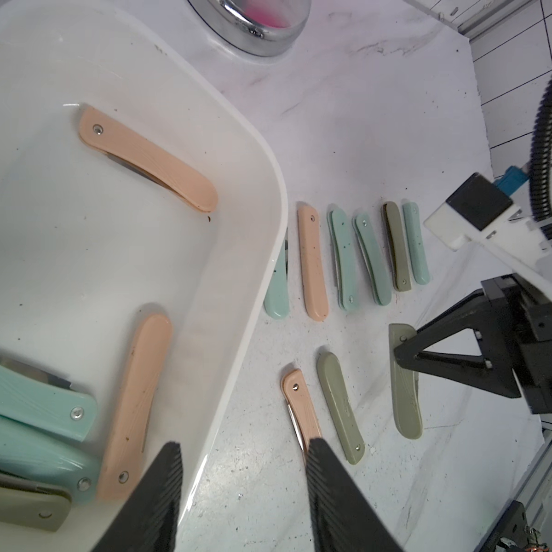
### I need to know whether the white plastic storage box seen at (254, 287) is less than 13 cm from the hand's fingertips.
Yes.

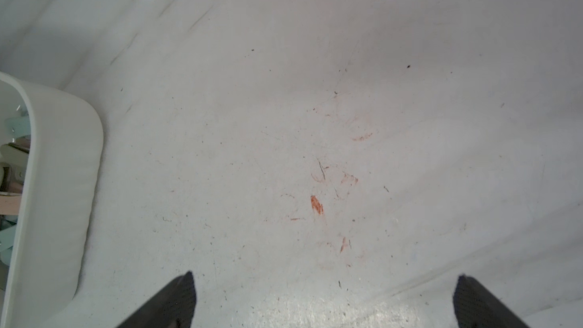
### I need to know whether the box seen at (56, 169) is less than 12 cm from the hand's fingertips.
No.

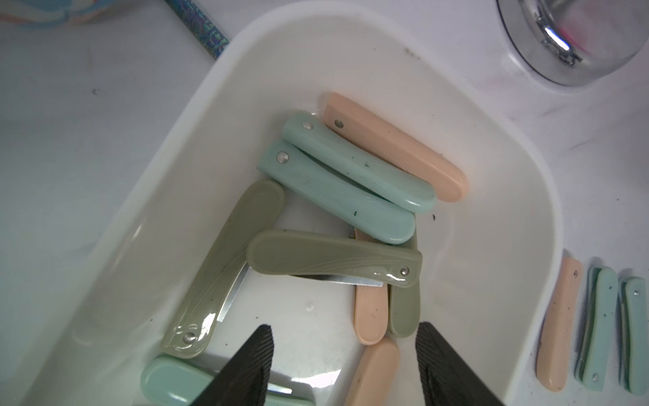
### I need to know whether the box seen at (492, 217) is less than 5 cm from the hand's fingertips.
No.

